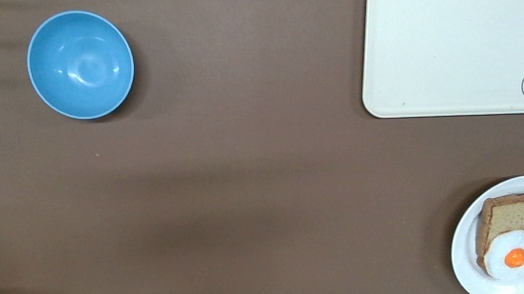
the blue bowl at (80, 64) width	13.3 cm
